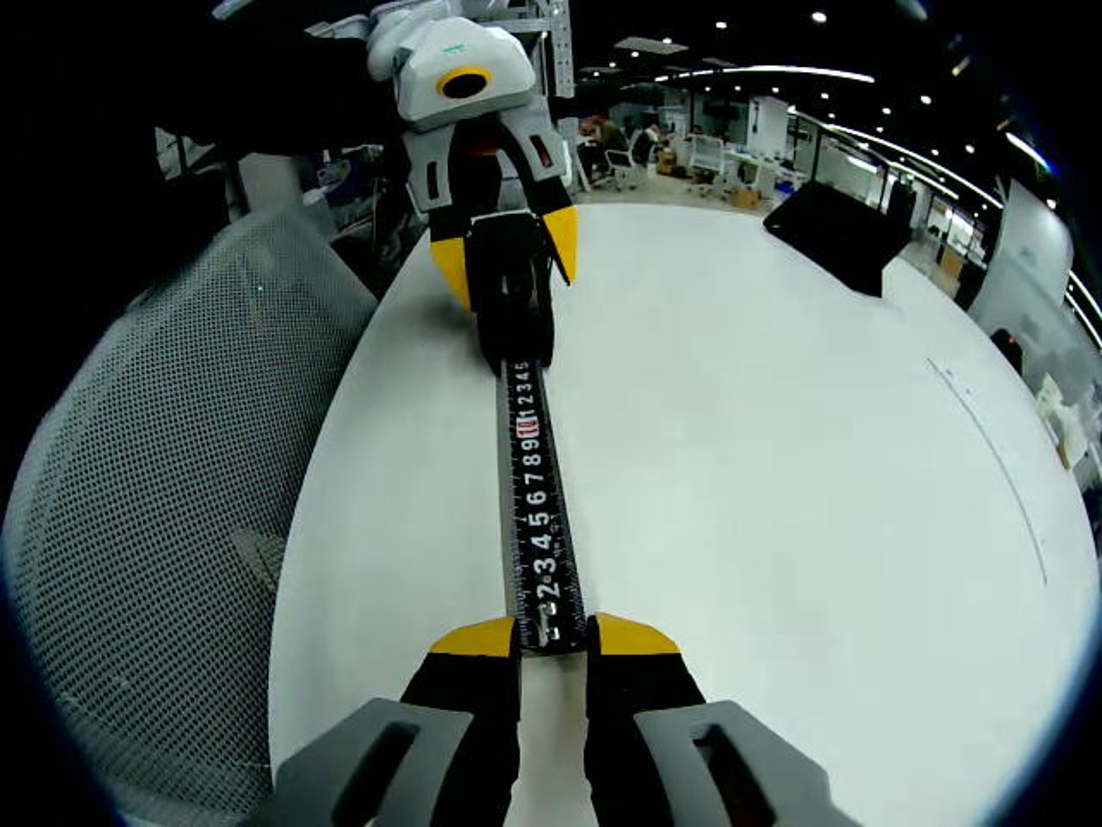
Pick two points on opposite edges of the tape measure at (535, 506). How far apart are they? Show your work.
Physical size ~ 2.4 cm
Opposite edges: (505, 512), (563, 502)
Size in the image = sqrt((563 - 505)**2 + (512 - 502)**2) = 59 px
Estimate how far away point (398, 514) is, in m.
0.16
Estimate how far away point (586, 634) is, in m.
0.11
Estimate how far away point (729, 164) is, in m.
2.93
